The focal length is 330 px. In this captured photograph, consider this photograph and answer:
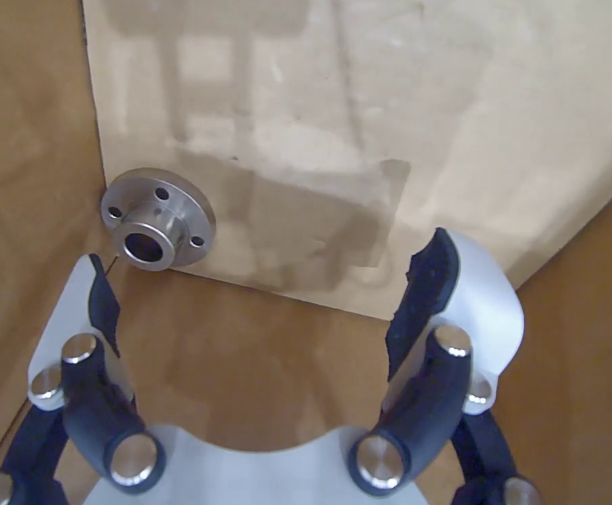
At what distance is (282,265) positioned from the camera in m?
0.176

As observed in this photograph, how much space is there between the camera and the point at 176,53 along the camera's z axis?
4.15 inches

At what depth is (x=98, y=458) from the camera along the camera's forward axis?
0.192 feet

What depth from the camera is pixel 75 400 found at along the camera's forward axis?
0.215 ft

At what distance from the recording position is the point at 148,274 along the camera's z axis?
17.9 cm

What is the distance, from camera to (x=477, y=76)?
106 mm

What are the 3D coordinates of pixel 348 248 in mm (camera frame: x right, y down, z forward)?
(19, -2, 164)

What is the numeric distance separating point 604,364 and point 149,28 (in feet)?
0.684

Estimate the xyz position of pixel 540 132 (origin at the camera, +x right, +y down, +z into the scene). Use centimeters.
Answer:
(8.3, -4.3, 11.8)

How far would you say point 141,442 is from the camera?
0.055 metres

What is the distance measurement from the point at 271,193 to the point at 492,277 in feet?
0.301

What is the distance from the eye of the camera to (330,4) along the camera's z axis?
95 millimetres

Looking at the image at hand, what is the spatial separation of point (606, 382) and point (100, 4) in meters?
0.228

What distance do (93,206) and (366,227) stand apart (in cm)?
13.1

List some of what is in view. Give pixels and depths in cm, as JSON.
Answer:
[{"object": "brown cardboard box", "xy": [322, 62], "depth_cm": 10.6}, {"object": "small silver metal flange hub", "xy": [158, 225], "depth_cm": 14.1}]

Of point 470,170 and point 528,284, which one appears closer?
point 470,170

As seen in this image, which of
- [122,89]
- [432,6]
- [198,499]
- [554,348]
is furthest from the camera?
[554,348]

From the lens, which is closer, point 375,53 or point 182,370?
point 375,53
